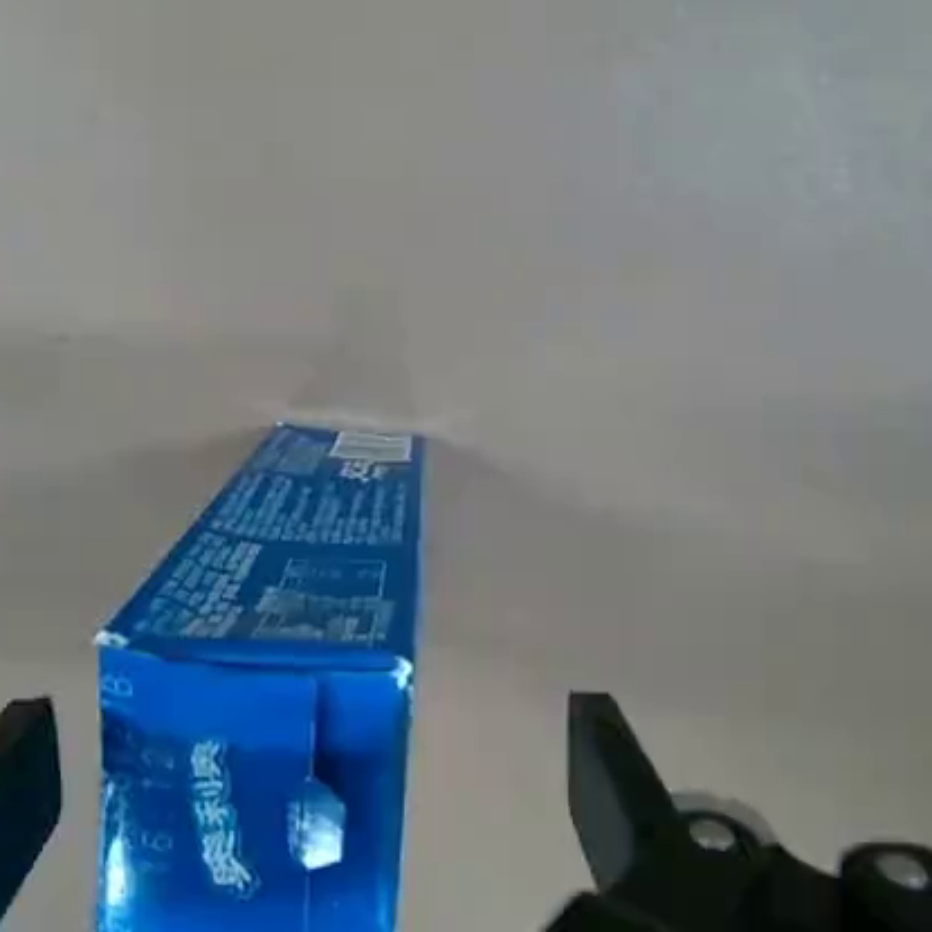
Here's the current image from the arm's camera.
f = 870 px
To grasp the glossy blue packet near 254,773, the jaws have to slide left.
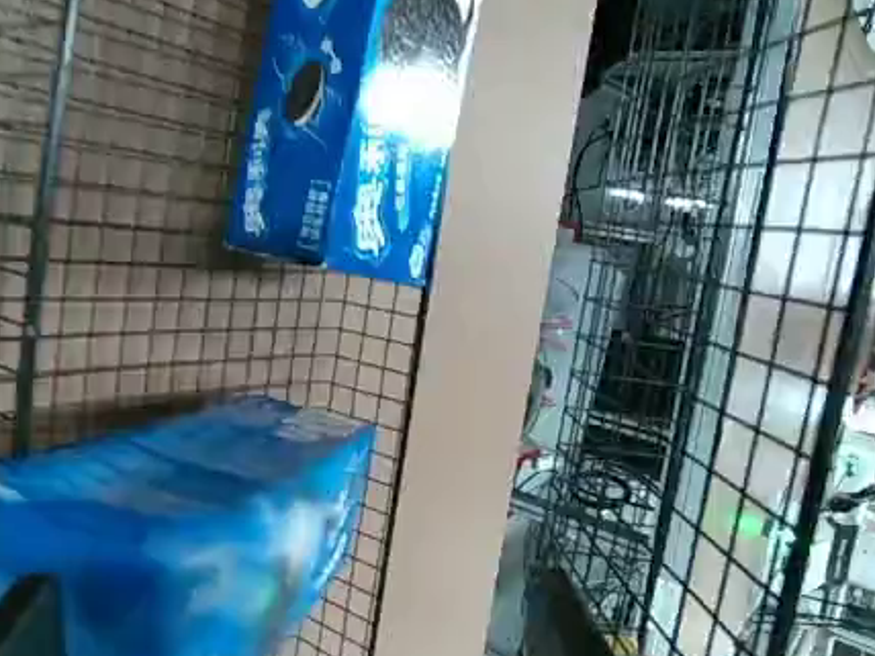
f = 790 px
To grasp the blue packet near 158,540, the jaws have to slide left.
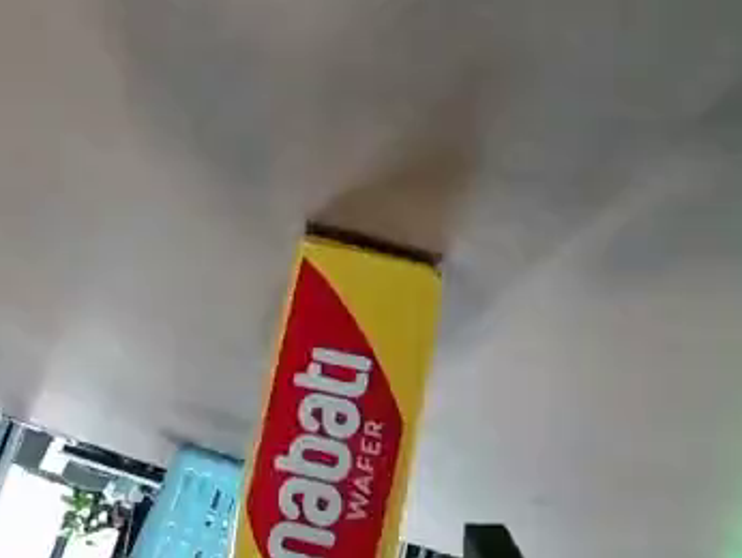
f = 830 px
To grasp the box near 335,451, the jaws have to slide right.
